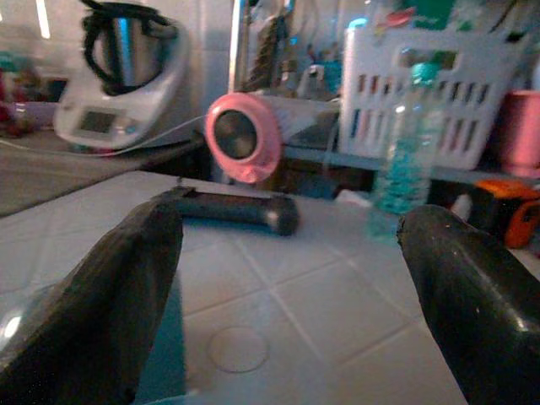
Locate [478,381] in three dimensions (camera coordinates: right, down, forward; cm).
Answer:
(4.1, 3.6, 6.6)

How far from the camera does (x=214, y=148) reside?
582mm

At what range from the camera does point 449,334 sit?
0.241 ft

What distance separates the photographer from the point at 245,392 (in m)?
0.238

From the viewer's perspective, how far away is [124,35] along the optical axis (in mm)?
754

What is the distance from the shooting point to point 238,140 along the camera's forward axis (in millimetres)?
560

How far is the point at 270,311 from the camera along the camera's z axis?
32.2 cm

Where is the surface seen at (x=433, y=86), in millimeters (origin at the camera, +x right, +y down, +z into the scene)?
(189, -125, 385)

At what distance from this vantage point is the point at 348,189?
633mm

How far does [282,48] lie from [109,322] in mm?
861

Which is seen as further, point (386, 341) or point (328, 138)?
point (328, 138)

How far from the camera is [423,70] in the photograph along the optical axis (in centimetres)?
37.6

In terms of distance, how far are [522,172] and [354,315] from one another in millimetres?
360

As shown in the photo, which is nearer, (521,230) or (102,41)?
(521,230)

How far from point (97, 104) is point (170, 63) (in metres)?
0.198

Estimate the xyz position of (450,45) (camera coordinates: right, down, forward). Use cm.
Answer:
(24.5, -20.0, 45.0)

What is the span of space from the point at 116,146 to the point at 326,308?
1.981ft

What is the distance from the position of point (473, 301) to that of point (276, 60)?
0.836 m

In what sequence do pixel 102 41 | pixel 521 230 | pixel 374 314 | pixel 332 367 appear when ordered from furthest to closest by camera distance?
pixel 102 41 → pixel 521 230 → pixel 374 314 → pixel 332 367

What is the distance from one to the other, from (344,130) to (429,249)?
47.3 cm

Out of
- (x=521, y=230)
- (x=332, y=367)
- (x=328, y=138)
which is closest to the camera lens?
(x=332, y=367)

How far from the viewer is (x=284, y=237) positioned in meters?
0.471

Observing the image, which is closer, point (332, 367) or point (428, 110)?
point (332, 367)
